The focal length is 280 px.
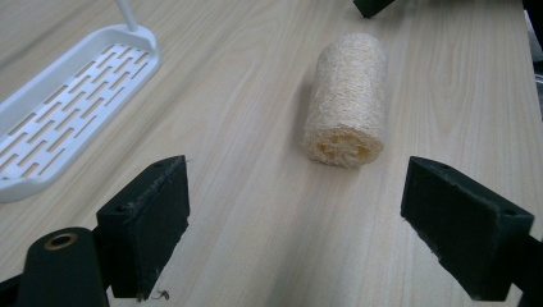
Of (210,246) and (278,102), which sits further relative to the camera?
(278,102)

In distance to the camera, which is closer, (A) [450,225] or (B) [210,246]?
(A) [450,225]

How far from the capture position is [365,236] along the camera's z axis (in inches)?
6.38

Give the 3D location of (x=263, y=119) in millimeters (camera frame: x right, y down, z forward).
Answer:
(-6, -25, 207)

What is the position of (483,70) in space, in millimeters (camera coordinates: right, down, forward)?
(182, -71, 237)

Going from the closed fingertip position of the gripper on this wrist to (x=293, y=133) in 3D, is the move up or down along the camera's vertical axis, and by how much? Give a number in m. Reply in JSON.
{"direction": "up", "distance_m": 0.022}

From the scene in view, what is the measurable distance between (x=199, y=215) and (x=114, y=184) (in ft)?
0.198

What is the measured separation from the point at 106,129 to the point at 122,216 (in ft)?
0.544

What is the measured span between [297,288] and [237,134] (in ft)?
0.351

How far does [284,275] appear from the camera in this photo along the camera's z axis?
15.0 centimetres

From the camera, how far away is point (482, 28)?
0.268m

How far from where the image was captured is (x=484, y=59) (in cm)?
24.5

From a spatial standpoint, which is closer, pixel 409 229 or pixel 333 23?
pixel 409 229

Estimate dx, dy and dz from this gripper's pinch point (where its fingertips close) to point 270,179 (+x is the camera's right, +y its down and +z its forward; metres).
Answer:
(-0.010, 0.009, 0.067)

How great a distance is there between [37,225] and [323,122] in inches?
7.00

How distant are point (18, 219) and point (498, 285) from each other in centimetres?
22.9

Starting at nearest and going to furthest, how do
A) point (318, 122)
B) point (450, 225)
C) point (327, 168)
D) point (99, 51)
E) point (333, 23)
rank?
point (450, 225) → point (318, 122) → point (327, 168) → point (99, 51) → point (333, 23)

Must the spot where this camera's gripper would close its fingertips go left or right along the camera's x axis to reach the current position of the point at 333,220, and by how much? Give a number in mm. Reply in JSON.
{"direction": "right", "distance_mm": 28}

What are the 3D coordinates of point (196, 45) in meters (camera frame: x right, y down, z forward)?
(-0.068, -0.099, 0.252)

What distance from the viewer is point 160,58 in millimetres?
237

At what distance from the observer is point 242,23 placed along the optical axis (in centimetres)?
27.1

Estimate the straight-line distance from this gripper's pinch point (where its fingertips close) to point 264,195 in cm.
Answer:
6.6

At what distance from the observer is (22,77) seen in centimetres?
23.0

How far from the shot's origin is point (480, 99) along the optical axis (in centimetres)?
21.9

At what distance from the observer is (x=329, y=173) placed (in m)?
0.183

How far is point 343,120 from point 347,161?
38 mm

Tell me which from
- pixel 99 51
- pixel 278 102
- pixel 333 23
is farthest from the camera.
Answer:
pixel 333 23
